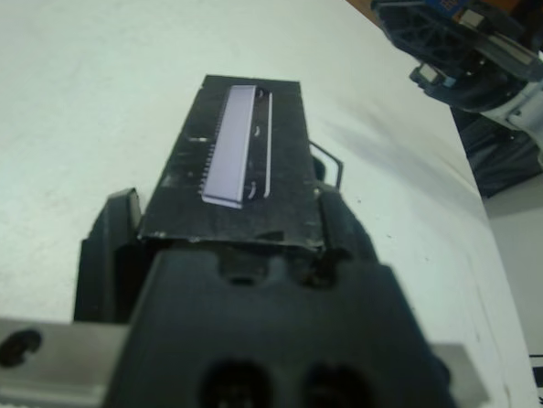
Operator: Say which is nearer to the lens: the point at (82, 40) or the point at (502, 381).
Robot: the point at (82, 40)
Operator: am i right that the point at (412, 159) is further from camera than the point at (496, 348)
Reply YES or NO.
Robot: YES
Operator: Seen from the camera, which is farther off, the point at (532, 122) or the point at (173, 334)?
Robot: the point at (532, 122)
